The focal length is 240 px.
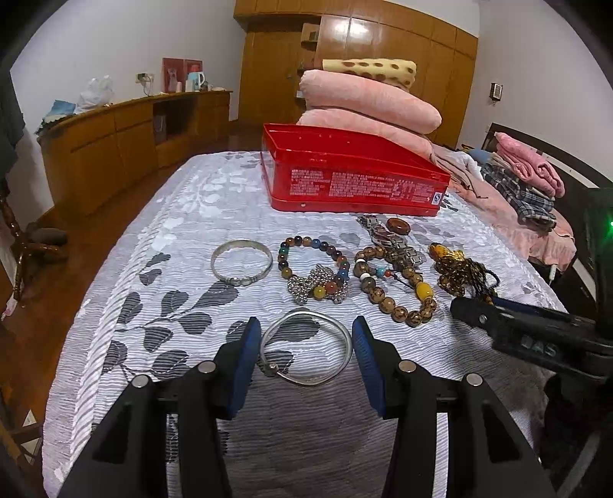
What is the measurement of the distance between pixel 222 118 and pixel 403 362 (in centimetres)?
291.3

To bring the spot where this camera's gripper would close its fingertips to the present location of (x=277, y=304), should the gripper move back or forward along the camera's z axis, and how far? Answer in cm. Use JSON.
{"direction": "forward", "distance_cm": 2.4}

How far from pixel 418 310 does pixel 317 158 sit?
0.169 meters

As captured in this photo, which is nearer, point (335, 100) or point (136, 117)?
point (335, 100)

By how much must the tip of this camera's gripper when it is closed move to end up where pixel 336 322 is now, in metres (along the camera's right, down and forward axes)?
(0.019, 0.005, 0.016)

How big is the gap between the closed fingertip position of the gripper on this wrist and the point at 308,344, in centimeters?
1.5

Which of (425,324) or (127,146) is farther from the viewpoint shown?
(127,146)

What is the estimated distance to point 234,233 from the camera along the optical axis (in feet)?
0.690

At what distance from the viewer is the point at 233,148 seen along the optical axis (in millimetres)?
2169

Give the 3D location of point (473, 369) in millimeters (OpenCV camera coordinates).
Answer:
(120, 78, 124)

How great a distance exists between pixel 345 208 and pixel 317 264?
106 millimetres

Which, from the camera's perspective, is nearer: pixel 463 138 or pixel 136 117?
pixel 136 117

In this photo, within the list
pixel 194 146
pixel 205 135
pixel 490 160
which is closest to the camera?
pixel 490 160

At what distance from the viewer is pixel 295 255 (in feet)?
0.648

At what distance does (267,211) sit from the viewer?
249mm

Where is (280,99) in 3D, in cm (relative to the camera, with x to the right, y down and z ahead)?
(-42.2, -260.0, 313.4)

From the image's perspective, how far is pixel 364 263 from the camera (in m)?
0.184

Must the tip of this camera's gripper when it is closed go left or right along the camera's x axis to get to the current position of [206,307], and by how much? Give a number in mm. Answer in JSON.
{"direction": "left", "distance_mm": 65}

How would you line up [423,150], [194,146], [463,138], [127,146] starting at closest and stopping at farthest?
[423,150] < [127,146] < [194,146] < [463,138]

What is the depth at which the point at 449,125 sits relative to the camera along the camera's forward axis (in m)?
2.599

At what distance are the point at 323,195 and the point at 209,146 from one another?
2471 mm

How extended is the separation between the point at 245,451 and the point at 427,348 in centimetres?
12.9

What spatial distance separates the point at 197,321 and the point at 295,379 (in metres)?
0.069

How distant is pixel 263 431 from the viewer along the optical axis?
90 mm

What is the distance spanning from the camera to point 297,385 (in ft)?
0.367

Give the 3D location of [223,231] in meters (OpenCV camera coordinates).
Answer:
(-0.078, -0.027, 0.209)

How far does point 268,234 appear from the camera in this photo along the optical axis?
0.218 metres
